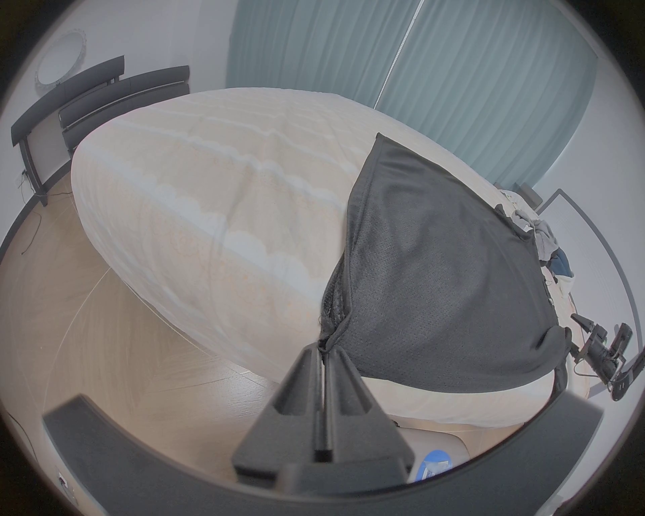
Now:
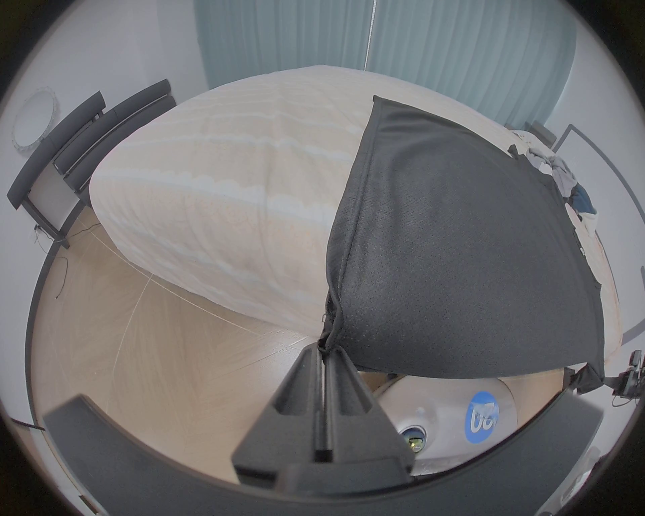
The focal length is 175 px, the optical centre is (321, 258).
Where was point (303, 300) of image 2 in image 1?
[251, 353]
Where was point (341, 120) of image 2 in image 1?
[337, 155]
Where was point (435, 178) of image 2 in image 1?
[423, 240]
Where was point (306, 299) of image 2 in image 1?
[254, 353]
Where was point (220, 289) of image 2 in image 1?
[168, 310]
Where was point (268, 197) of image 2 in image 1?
[227, 232]
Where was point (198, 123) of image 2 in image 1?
[190, 121]
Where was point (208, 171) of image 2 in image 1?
[174, 181]
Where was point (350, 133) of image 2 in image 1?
[343, 171]
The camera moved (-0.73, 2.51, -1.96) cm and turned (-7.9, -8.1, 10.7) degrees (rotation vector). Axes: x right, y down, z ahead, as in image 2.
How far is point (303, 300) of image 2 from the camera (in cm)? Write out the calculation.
In image 1: (251, 353)
Lens distortion: too large to triangulate
Depth ≈ 15.3 cm
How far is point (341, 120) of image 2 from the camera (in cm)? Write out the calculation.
In image 1: (337, 155)
Lens distortion: too large to triangulate
Depth ≈ 19.9 cm
